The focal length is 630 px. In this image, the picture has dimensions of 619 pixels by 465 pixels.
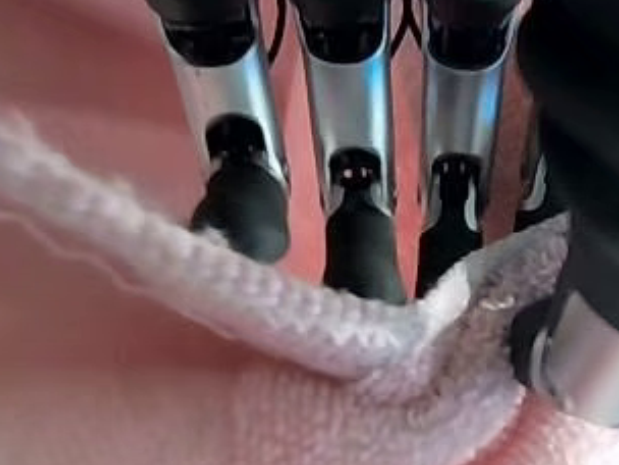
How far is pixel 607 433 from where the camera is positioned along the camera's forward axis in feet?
0.36

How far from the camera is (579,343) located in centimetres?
9.2

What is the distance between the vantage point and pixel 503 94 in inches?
5.50

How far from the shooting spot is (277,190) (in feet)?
0.50

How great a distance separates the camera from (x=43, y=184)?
0.15 meters

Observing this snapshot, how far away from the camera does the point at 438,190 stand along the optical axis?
148 millimetres

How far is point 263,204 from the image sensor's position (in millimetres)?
148

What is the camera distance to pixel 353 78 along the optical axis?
144 mm

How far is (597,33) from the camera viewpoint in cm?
5.8
